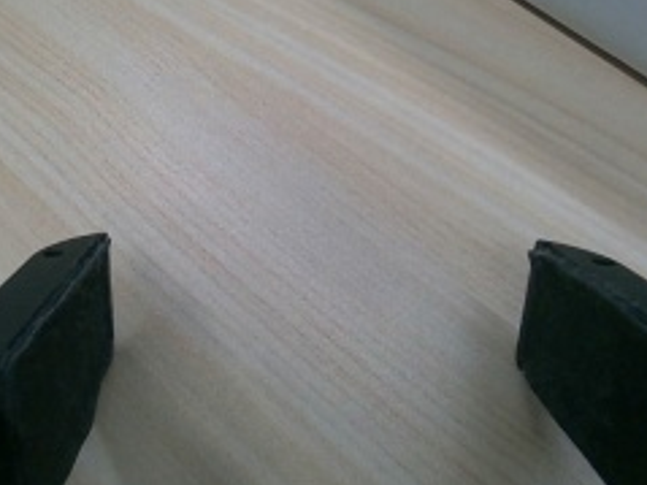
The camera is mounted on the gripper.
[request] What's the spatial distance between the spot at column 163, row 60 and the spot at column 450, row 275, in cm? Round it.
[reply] 8 centimetres
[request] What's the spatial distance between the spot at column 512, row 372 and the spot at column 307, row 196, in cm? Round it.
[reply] 5 centimetres
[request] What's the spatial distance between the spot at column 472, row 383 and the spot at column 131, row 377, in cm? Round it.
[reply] 6 centimetres
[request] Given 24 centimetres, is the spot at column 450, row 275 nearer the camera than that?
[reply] Yes
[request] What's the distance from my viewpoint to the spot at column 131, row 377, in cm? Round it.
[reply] 10 centimetres
